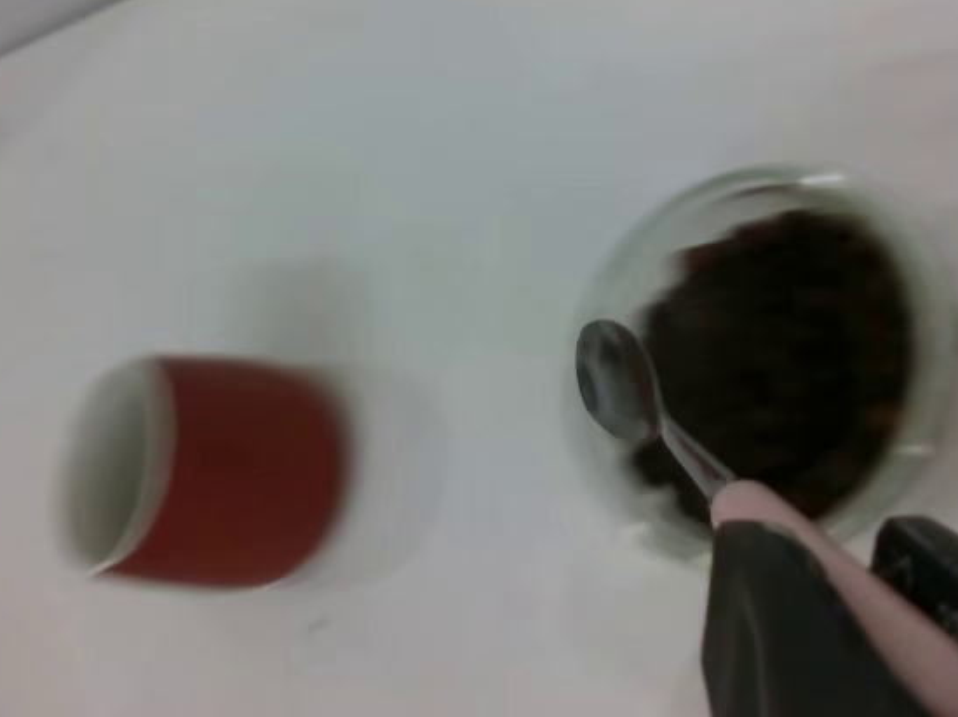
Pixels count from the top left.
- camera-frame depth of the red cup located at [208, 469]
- about 14.9 in
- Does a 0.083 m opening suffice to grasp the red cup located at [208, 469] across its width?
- nope
